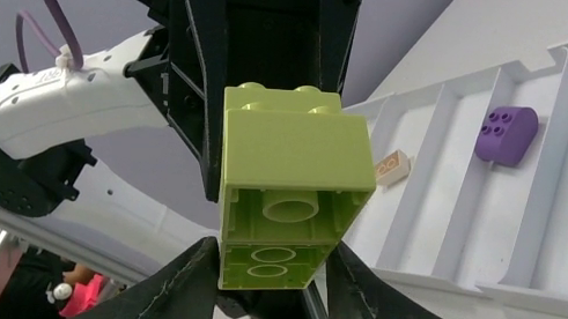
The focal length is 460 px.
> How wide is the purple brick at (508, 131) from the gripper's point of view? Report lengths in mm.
51 mm
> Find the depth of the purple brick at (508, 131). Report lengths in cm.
45.1 cm
